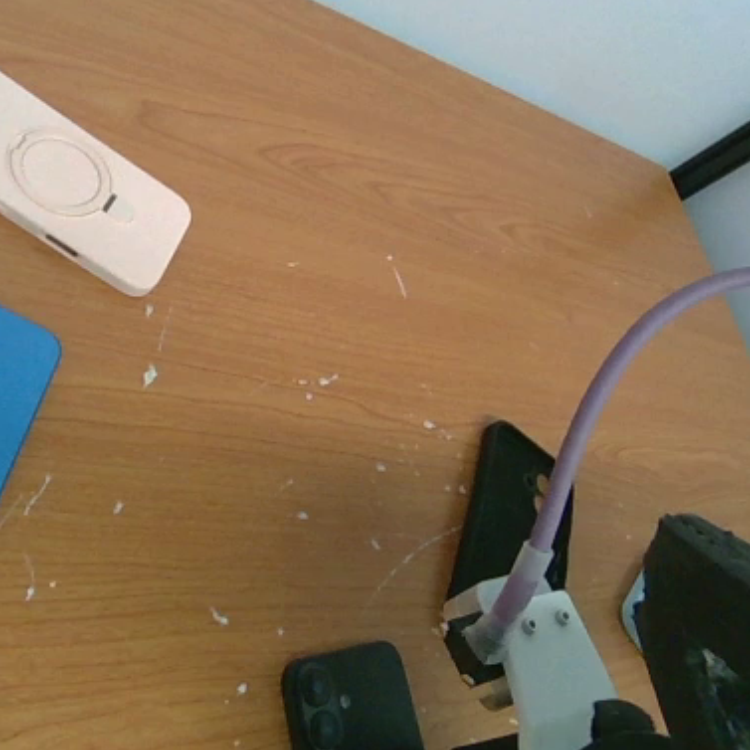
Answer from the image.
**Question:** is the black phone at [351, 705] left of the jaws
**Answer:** no

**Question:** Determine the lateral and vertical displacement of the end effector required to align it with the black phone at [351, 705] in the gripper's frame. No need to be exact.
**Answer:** right 4cm / down 26cm

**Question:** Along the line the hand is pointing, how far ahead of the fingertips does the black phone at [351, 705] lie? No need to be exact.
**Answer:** roughly 18cm

